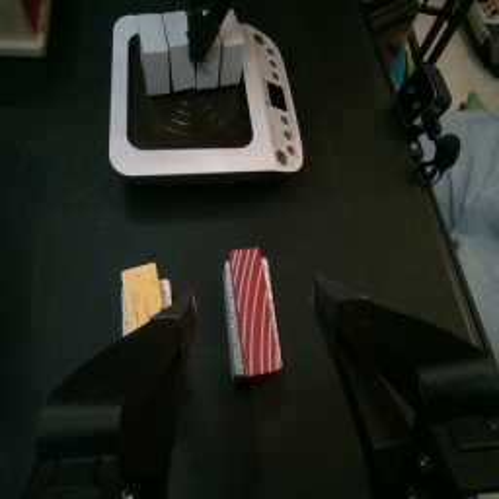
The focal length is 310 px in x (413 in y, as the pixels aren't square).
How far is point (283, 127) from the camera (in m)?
0.301
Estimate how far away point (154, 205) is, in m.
0.270
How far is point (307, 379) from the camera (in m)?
0.248
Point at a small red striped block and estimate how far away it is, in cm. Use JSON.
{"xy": [254, 336], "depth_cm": 22.2}
